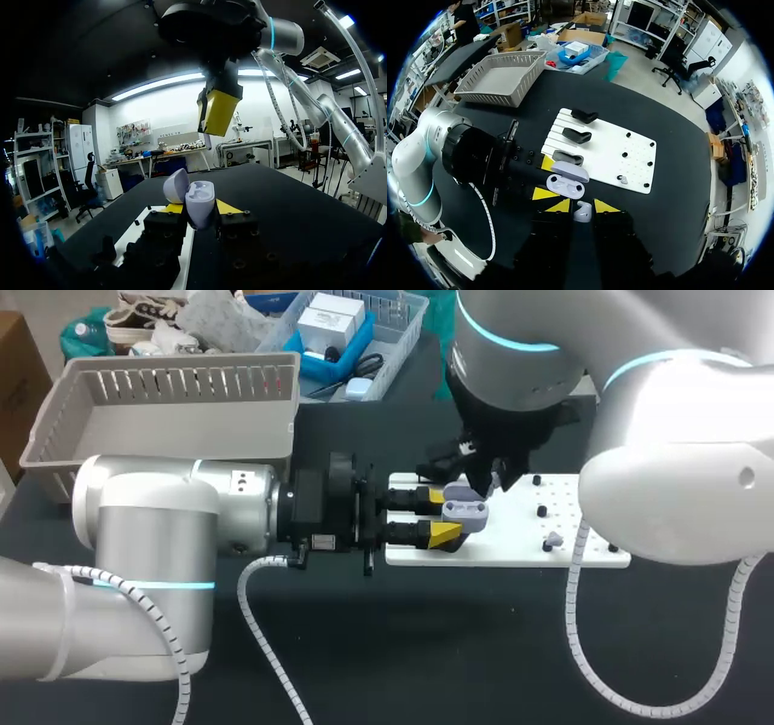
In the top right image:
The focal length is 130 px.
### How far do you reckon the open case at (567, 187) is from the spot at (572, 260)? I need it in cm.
23.8 centimetres

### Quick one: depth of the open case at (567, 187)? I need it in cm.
15.6 centimetres

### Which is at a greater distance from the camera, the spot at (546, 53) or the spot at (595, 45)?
the spot at (595, 45)

